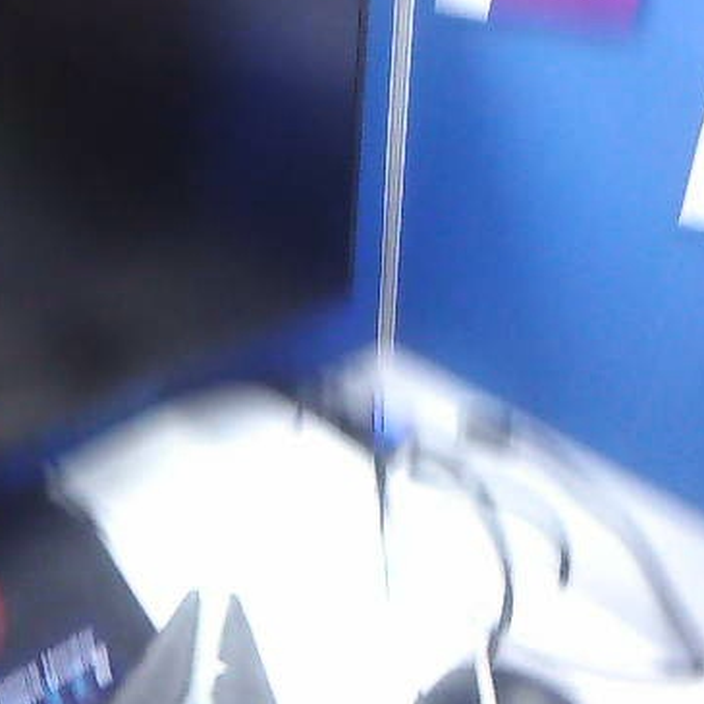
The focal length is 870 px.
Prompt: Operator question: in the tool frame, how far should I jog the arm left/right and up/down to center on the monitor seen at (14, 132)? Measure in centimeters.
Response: left by 11.8 centimeters; down by 6.2 centimeters

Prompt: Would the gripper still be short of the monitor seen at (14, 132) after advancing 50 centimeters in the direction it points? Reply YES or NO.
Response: NO

